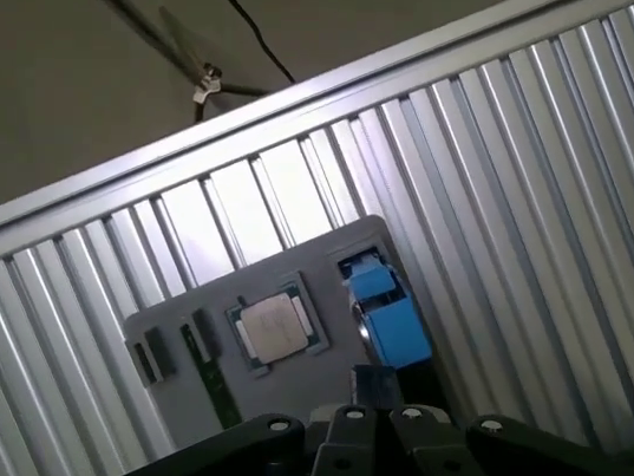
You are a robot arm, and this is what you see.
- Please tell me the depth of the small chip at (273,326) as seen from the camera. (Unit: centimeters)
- Roughly 32.4 cm.
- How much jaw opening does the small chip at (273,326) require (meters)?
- 0.040 m, roughly.
